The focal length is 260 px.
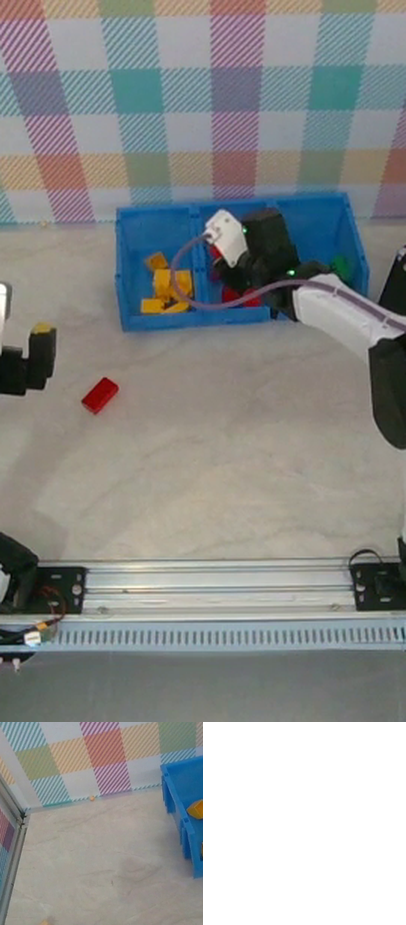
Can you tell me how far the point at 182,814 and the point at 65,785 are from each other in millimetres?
367

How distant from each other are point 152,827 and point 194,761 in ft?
0.558

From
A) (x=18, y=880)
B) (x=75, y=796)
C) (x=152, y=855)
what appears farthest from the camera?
(x=75, y=796)

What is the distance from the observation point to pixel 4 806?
2.379 ft

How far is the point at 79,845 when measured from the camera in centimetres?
60.9

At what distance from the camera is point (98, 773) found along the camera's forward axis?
68.8cm

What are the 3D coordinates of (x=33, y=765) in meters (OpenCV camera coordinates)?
(-0.173, -0.146, 0.670)

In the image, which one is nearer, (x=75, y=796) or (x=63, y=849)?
(x=63, y=849)

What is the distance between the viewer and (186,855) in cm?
50.0

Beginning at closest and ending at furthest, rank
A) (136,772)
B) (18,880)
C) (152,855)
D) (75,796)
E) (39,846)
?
(152,855), (18,880), (39,846), (136,772), (75,796)

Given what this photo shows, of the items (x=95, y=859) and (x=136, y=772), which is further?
(x=136, y=772)

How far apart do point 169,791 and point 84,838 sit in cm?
22.5

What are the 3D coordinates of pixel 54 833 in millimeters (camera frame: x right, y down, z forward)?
(-117, 26, 657)

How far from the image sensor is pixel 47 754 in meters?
0.648

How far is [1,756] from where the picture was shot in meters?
0.651

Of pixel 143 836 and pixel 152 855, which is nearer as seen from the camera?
pixel 152 855

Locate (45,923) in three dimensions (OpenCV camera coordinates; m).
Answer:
(-0.101, 0.181, 0.461)

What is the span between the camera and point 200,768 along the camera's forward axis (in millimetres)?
561

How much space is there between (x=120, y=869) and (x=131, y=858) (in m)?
0.035

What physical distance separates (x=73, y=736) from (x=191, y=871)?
15.79 inches

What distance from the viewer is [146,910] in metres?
0.460

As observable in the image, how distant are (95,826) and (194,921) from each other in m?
0.316

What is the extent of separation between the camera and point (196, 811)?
1.862 feet
